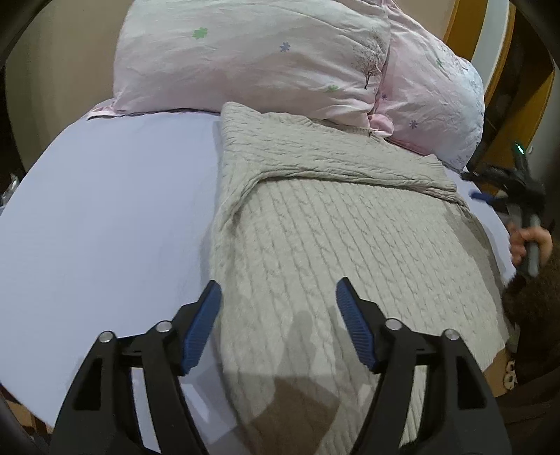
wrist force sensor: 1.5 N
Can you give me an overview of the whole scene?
A bed with a pale lavender sheet has a light grey blanket spread over one side, with its top edge folded over. White pillows with small printed motifs rest at the head of the bed. Dark gripper fingers show at the bottom, and another gripper-like device with a hand near it is at the right edge.
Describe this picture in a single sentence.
A gripper's two dark, perforated fingers reach over a bed where a grey blanket lies partly folded back near some white pillows.
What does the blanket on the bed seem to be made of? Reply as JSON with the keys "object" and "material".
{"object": "blanket", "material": "fabric"}
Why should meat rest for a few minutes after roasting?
Resting lets the juices settle back through the meat, so less runs out when it is carved.
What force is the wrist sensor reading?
1.5 N
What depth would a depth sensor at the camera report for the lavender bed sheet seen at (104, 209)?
Around 0.148 m.
